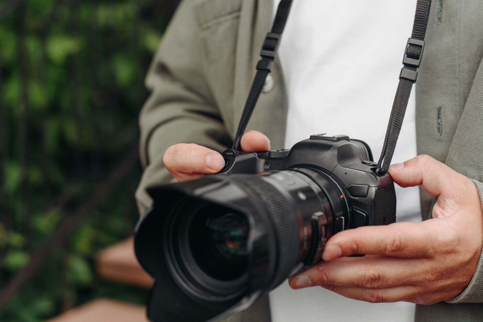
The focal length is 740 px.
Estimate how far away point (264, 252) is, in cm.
52.2
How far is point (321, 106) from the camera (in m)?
0.682
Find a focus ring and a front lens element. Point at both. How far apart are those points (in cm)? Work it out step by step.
Focus ring: at (278, 223), depth ≈ 53.9 cm
Front lens element: at (219, 241), depth ≈ 58.5 cm
Gap in the image plane ≈ 4.7 cm
Depth gap = 58.5 - 53.9 = 4.6 cm
Straight-line distance = √(gap in the image plane² + depth gap²) = √(4.7² + 4.6²) = 6.6 cm
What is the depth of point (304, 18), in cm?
69.9
